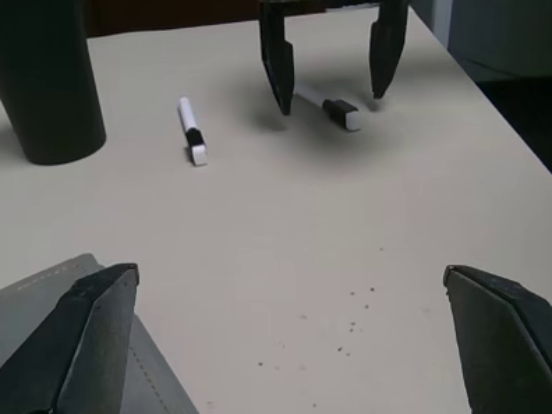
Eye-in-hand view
Prompt: I'd like the distance from the camera to the spot at (43, 388).
Response: About 0.078 m.

Prompt: How far from the camera would you say the spot at (229, 158) is?
Response: Estimated at 0.372 m.

Prompt: distance from camera to the spot at (505, 304)?
Response: Depth: 0.097 m.

Prompt: In terms of distance to the camera, which is greater: the spot at (483, 218) or the spot at (232, 410)?
Response: The spot at (483, 218), I'd say.

Prompt: How big is the depth gap between the spot at (259, 127) and the spot at (384, 213)?
Response: 0.112 m more distance.

